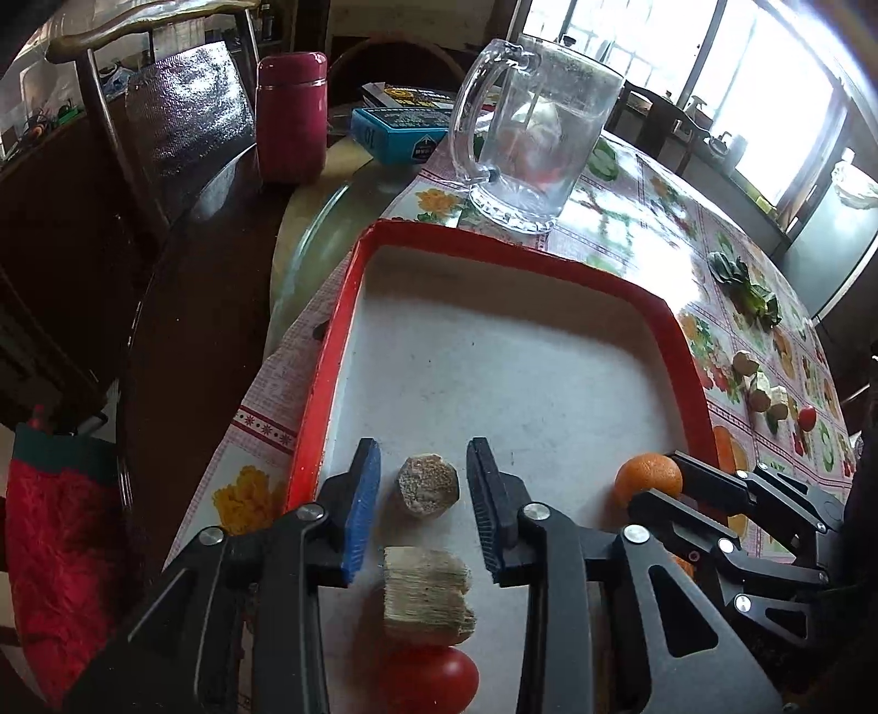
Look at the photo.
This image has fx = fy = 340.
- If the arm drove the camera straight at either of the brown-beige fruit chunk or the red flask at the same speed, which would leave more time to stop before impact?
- The red flask
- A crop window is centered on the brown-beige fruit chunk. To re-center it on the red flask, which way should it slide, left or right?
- Left
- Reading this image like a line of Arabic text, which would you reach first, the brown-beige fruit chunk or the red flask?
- The brown-beige fruit chunk
